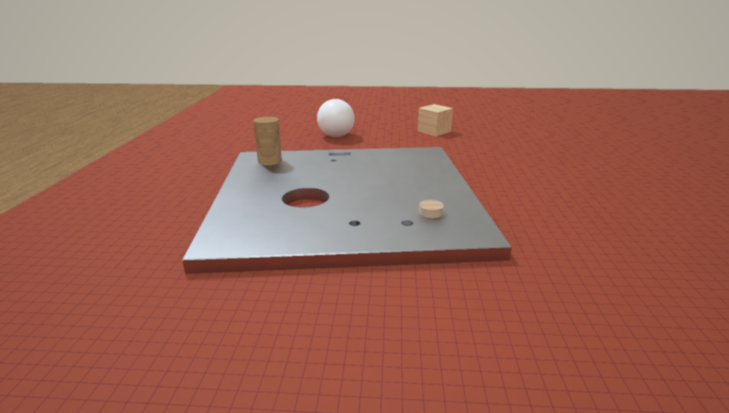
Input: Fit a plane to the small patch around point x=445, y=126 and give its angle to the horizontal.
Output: 90 degrees
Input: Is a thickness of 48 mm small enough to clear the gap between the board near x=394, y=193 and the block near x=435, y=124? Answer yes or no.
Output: yes
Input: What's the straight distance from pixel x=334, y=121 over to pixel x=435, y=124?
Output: 118 mm
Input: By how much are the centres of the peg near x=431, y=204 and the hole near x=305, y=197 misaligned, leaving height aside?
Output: 98 mm
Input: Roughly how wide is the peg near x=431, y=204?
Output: 17 mm
